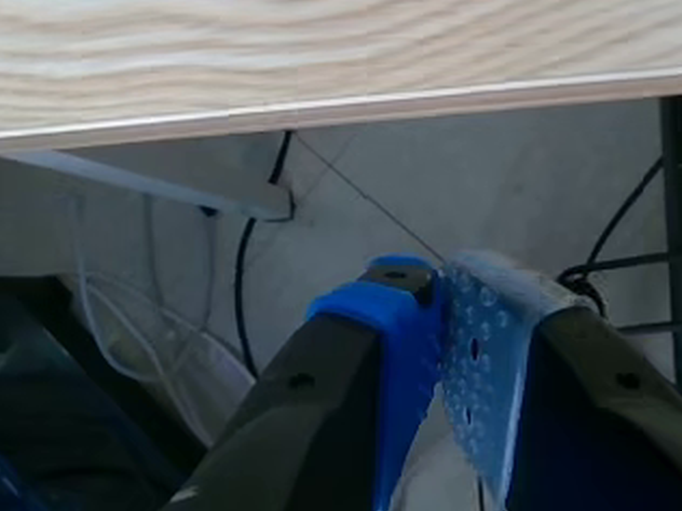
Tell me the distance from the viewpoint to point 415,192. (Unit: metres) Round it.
0.92 m.

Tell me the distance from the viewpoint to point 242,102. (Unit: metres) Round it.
0.16 m.

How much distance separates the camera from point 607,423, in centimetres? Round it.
8 cm.

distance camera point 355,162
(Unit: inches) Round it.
37 in.

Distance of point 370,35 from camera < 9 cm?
No.

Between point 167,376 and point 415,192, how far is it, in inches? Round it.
14 in.

